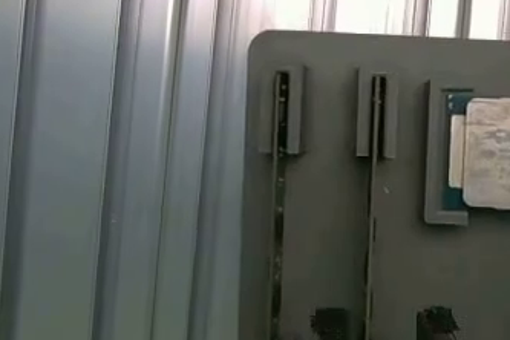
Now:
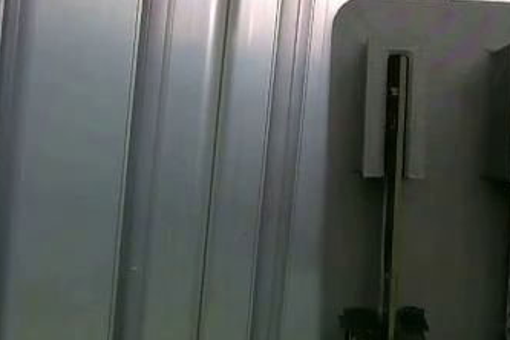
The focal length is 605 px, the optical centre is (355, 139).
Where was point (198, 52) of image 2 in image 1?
[157, 66]
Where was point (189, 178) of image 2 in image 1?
[150, 154]
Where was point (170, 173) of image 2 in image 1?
[138, 151]
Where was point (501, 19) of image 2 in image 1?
[364, 44]
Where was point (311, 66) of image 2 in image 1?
[235, 77]
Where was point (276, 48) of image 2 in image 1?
[211, 64]
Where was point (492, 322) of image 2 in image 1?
[357, 254]
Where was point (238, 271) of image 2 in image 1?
[184, 219]
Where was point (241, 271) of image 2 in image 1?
[186, 219]
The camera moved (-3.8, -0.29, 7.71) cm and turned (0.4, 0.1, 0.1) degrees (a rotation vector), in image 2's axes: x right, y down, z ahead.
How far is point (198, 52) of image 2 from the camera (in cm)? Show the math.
In image 1: (157, 66)
Lens distortion: small
Without the rotation = (157, 66) rotated by (-0.4, -0.1, -0.1) degrees = (156, 71)
Disparity in x = 156 - 198 = -42 px
Pixels from centre = 156 - 355 = -199 px
Depth = (focal length · move right - pixels from centre · move ahead) / disparity = (605 · (-3.8) - (-199) · 7.71) / (-42) = (-2299 - (-1534.29)) / (-42) = -764.71 / (-42) = 18.2 cm
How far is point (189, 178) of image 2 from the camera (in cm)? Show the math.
In image 1: (150, 154)
Lens distortion: small
Without the rotation = (150, 154) rotated by (-0.4, -0.1, -0.1) degrees = (149, 159)
Disparity in x = 149 - 189 = -40 px
Pixels from centre = 149 - 355 = -206 px
Depth = (focal length · move right - pixels from centre · move ahead) / disparity = (605 · (-3.8) - (-206) · 7.71) / (-40) = (-2299 - (-1588.26)) / (-40) = -710.74 / (-40) = 17.8 cm
